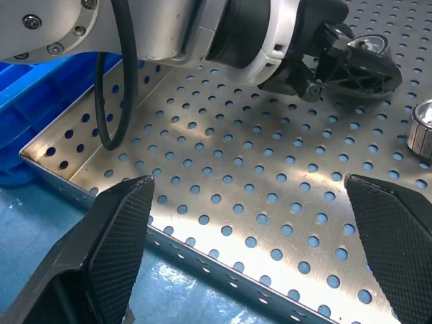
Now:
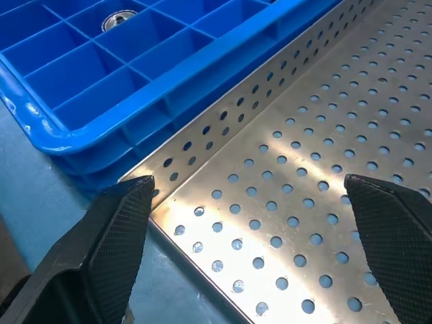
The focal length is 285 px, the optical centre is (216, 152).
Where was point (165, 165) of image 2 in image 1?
[67, 137]
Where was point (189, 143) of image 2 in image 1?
[87, 114]
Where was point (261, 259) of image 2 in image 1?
[166, 197]
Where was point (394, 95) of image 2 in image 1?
hidden
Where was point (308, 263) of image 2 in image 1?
[204, 190]
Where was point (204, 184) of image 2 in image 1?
[112, 152]
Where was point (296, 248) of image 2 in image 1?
[194, 182]
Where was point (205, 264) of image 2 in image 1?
hidden
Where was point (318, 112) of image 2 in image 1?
[204, 77]
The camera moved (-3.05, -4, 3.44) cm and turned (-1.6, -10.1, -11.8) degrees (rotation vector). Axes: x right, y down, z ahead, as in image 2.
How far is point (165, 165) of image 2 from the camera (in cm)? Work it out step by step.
Same point in image 1: (67, 137)
Lens distortion: small
With the camera's turn undone = (67, 137) rotated by (1.6, 10.1, 11.8) degrees = (132, 107)
Shift in y = 107 - 165 = -58 px
Pixels from centre = 107 - 152 = -45 px
Depth = (focal length × move down - pixels from centre × move ahead) / shift = (285 × (-4) - (-45) × 3.44) / (-58) = (-1140 - (-154.8)) / (-58) = -985.2 / (-58) = 17.0 cm
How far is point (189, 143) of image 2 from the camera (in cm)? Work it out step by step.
Same point in image 1: (87, 114)
Lens distortion: small
With the camera's turn undone = (87, 114) rotated by (1.6, 10.1, 11.8) degrees = (153, 89)
Shift in y = 89 - 143 = -54 px
Pixels from centre = 89 - 152 = -63 px
Depth = (focal length × move down - pixels from centre × move ahead) / shift = (285 × (-4) - (-63) × 3.44) / (-54) = (-1140 - (-216.72)) / (-54) = -923.28 / (-54) = 17.1 cm
